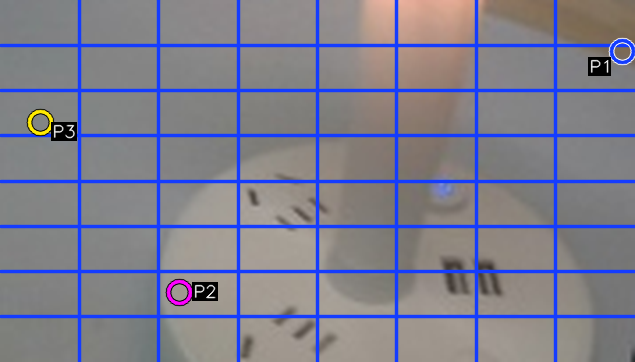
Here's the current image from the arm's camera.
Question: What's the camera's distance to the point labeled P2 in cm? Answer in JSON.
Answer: {"result_cm": 20.2}

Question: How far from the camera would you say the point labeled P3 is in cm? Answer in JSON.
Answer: {"result_cm": 29.6}

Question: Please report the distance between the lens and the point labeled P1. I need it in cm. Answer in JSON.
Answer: {"result_cm": 40.6}

